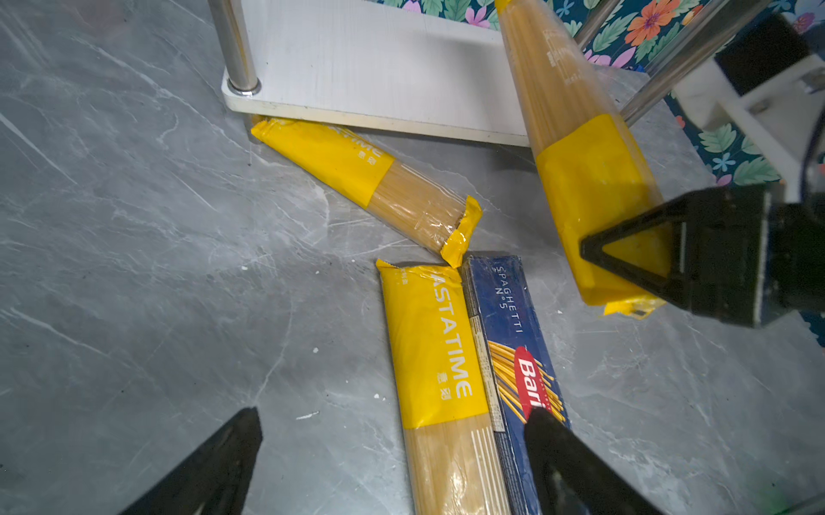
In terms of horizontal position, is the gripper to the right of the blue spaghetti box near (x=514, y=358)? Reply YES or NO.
NO

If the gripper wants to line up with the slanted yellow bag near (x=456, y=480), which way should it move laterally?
right

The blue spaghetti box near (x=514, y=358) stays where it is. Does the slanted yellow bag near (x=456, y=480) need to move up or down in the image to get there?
up

